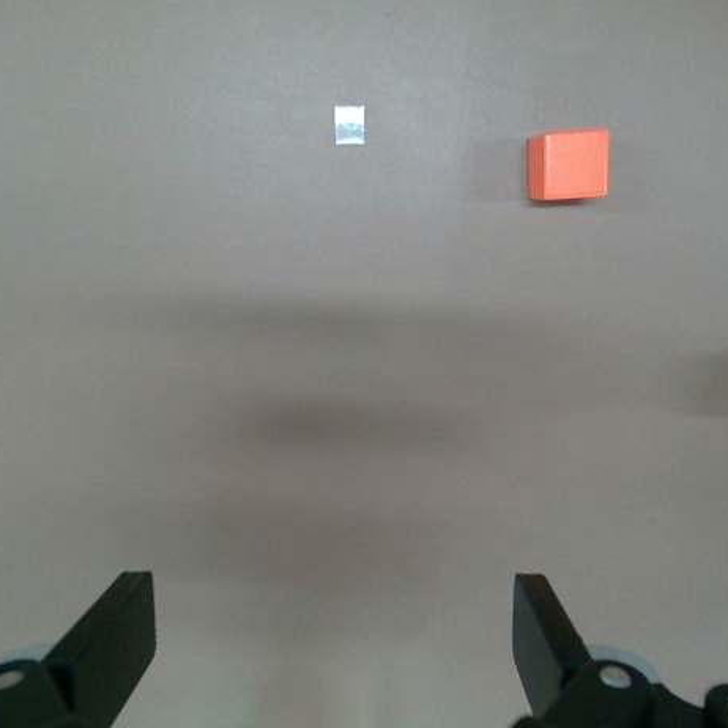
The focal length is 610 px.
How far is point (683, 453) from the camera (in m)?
0.578
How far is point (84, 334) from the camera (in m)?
0.537
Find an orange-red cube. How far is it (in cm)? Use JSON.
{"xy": [569, 161], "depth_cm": 46.5}
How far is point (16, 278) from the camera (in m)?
0.522
